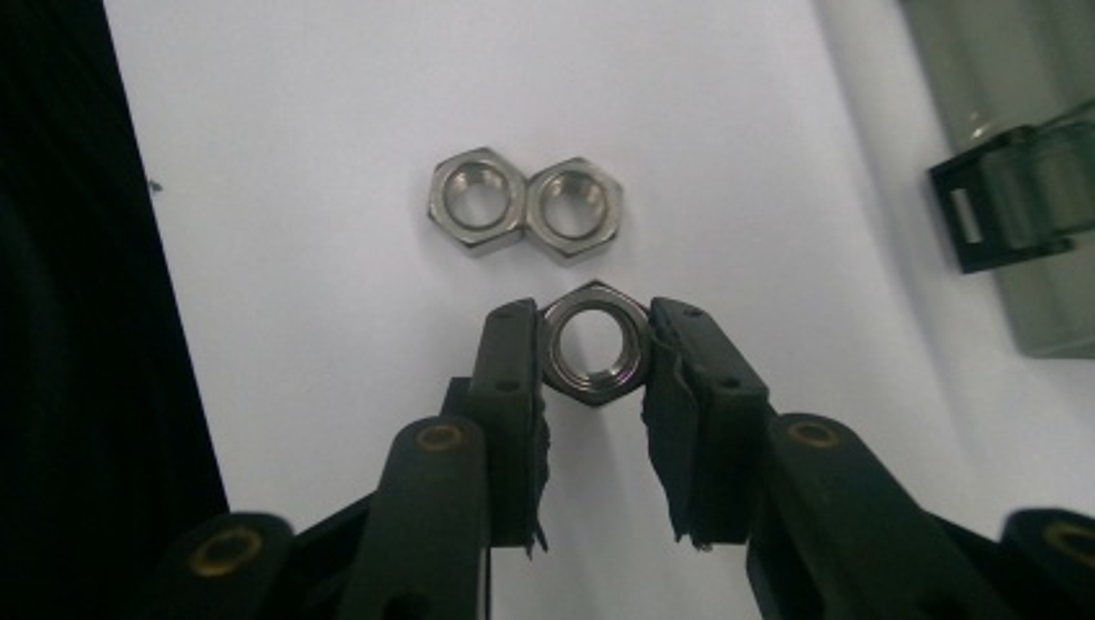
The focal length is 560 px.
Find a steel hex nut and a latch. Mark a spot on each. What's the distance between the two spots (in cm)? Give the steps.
Steel hex nut: at (595, 386), depth ≈ 9.9 cm
Latch: at (1013, 195), depth ≈ 11.3 cm
Difference in the image plane ≈ 9.4 cm
Depth difference = 11.3 − 9.9 = 1.4 cm
Straight-line distance = √(difference in the image plane² + depth difference²) = √(9.4² + 1.4²) = 9.5 cm
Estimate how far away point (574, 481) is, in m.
0.130
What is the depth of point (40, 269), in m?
0.131
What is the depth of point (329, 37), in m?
0.137
